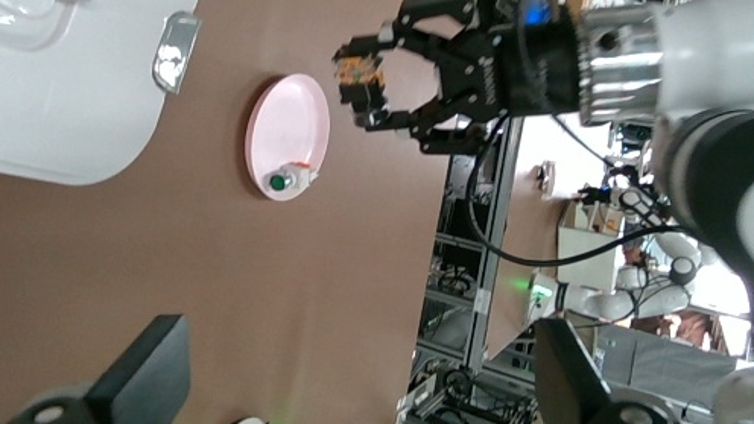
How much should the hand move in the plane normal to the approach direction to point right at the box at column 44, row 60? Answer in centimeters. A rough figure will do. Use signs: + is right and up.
[-22, 9]
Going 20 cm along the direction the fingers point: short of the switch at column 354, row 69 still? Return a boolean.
true
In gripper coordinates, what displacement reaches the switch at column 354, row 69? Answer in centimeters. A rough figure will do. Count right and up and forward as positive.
[-3, 8, 40]
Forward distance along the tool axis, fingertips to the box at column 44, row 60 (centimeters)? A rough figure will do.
22
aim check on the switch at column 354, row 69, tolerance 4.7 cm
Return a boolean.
false
